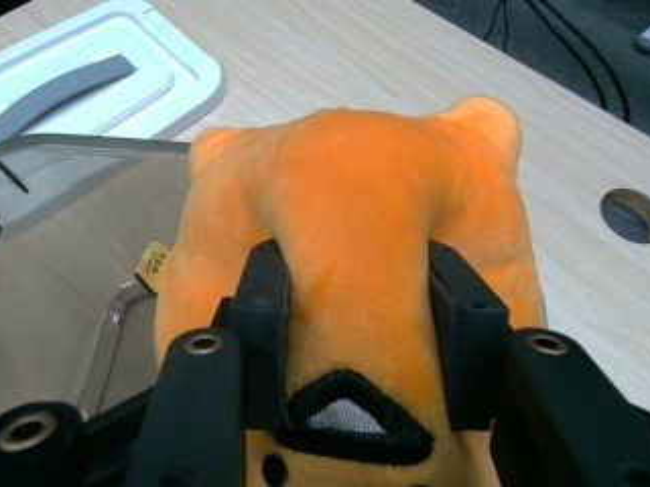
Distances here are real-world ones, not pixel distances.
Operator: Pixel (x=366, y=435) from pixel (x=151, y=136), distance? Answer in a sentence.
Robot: The distance of pixel (x=366, y=435) from pixel (x=151, y=136) is about 334 millimetres.
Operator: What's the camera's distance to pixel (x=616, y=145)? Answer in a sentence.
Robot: Pixel (x=616, y=145) lies at roughly 377 millimetres from the camera.
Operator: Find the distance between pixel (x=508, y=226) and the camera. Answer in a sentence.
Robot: In camera coordinates, pixel (x=508, y=226) has a depth of 115 millimetres.
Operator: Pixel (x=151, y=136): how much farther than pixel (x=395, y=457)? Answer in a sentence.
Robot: Relative to the camera, pixel (x=151, y=136) is deeper than pixel (x=395, y=457) by 277 millimetres.
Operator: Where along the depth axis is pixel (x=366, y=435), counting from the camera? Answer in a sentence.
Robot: The camera's distance to pixel (x=366, y=435) comes out to 73 millimetres.
